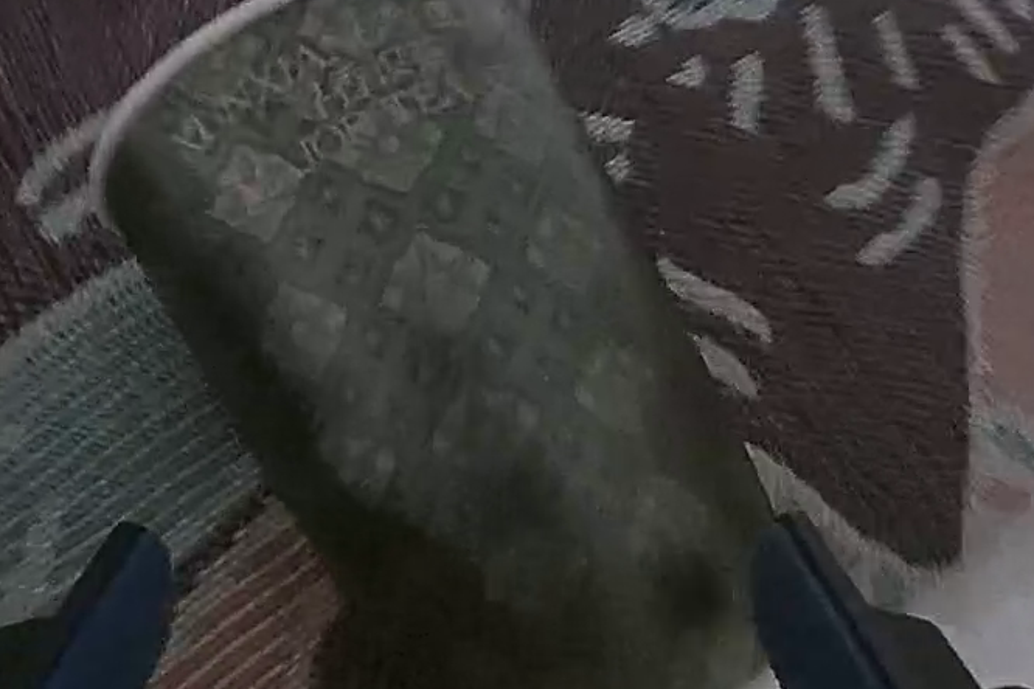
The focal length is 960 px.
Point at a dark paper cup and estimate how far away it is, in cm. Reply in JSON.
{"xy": [360, 200], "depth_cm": 12.9}
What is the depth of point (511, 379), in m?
0.13
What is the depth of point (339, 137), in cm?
13.0
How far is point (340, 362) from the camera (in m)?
0.13
